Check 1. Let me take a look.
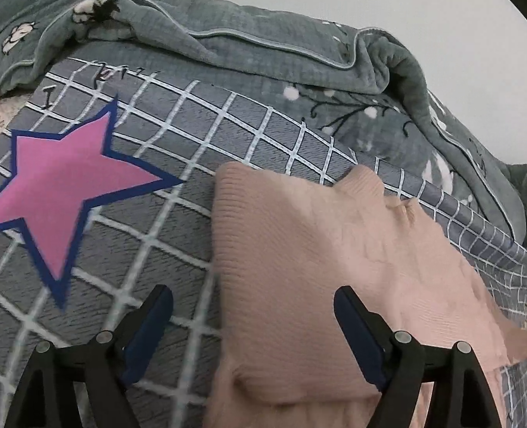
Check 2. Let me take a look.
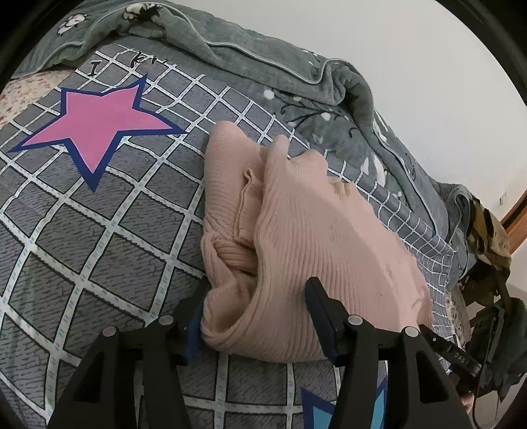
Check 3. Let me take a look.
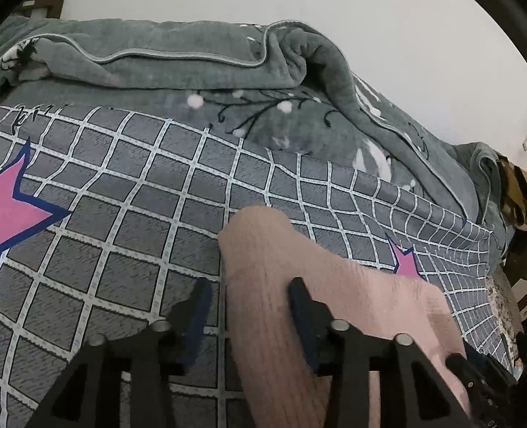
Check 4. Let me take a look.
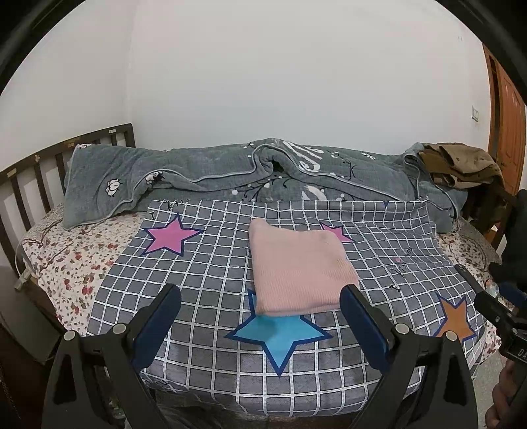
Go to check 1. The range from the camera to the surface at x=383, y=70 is 10.4 inches.
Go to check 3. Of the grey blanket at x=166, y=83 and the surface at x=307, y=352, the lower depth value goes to the surface at x=307, y=352.
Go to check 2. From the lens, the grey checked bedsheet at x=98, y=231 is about 3.4 inches away.
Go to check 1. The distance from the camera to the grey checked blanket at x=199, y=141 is 8.2 inches.
